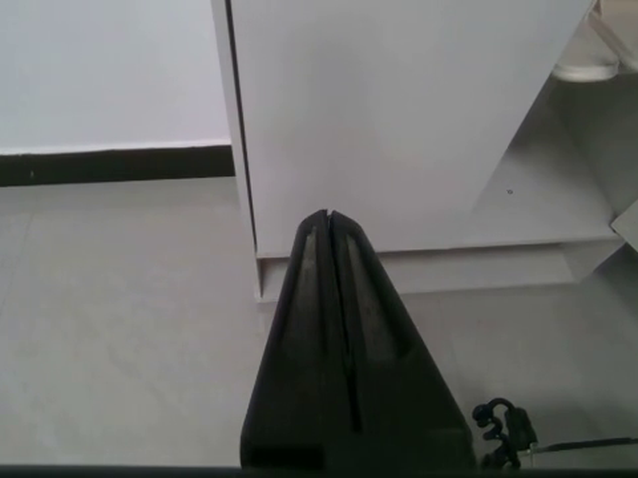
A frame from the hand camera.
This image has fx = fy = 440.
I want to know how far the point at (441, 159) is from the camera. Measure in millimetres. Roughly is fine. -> 473
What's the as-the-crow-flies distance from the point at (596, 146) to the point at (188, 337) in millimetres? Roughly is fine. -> 704
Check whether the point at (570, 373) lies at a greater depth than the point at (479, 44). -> yes
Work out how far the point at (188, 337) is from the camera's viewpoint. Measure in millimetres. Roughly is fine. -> 668
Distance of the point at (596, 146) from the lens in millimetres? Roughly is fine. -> 690
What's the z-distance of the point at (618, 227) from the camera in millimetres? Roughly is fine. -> 636
